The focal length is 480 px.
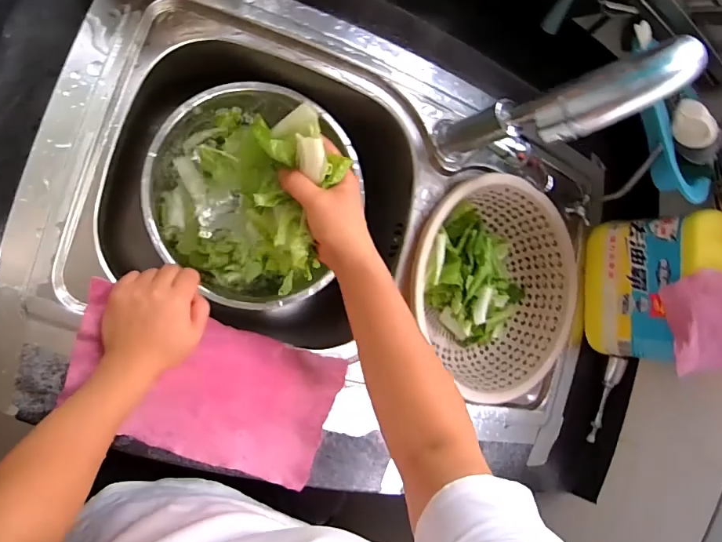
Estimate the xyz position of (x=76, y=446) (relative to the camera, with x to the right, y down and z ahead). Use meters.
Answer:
(-0.196, 0.135, 0.290)

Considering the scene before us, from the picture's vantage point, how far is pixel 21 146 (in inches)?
14.59

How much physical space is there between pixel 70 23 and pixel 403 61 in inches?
15.77

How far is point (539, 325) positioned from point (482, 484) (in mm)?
455

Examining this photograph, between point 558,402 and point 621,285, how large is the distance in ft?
0.66

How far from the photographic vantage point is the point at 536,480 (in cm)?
70.5

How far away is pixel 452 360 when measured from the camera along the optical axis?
27.90 inches

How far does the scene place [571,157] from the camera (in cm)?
73.5

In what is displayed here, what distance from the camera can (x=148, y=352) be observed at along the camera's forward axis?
0.38m

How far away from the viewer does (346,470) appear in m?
0.53

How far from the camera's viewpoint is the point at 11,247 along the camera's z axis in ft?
1.21

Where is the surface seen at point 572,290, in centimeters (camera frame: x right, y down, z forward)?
(33.3, 3.6, 70.0)

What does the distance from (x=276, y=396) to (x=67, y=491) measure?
0.25m

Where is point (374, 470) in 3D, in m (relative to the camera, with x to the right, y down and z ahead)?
(0.027, 0.241, 0.555)

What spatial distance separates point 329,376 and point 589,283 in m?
0.46

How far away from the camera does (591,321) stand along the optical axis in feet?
2.33

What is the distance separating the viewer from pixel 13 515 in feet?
0.71
